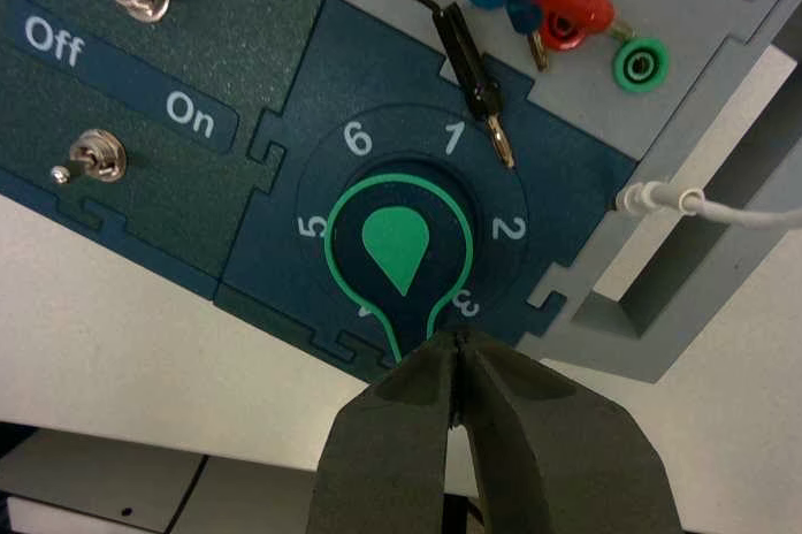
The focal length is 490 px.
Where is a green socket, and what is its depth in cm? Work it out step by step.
Position in the image: (642, 63)
Endpoints: (612, 65), (667, 65)
Apparent span = 667 − 612 = 55 px
True span ≈ 1.4 cm
Depth = focal length × true span ÷ apparent span = 490 × 1.4 ÷ 55 = 12.5 cm
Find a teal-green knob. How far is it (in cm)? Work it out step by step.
Position in the image: (402, 251)
Endpoints: (353, 186), (446, 303)
Apparent span = √((446 − 353)² + (303 − 186)²) = 149 px
True span ≈ 4.2 cm
Depth = focal length × true span ÷ apparent span = 490 × 4.2 ÷ 149 = 13.8 cm
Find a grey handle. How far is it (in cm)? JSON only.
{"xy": [783, 154], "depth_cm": 13.4}
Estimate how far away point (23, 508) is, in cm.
47.3
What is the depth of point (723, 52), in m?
0.126
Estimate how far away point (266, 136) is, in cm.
15.0
